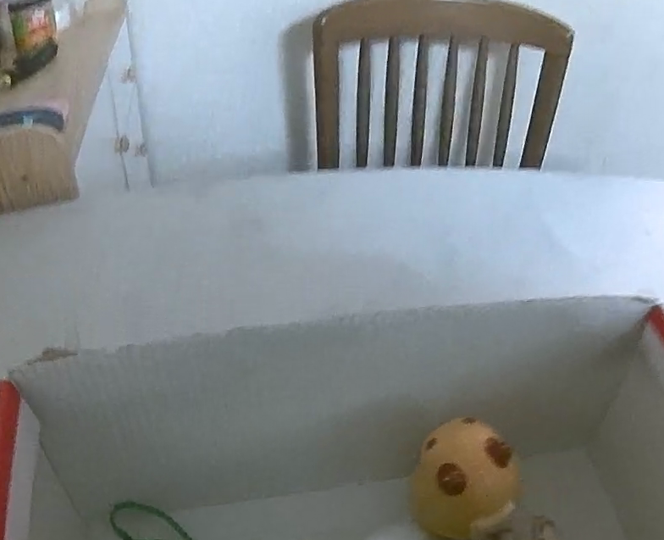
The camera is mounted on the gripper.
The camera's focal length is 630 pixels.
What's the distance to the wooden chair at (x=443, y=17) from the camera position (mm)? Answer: The camera is 949 millimetres from the wooden chair at (x=443, y=17).
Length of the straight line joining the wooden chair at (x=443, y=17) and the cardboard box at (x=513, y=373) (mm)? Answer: Approximately 824 millimetres.
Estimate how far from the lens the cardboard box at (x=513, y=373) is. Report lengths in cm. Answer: Looks like 26.7 centimetres.
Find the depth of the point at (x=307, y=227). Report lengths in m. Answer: The point at (x=307, y=227) sits about 0.470 metres away.
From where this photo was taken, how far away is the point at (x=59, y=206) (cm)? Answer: Maybe 47.0 centimetres.
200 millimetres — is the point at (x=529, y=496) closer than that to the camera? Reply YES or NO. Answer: NO
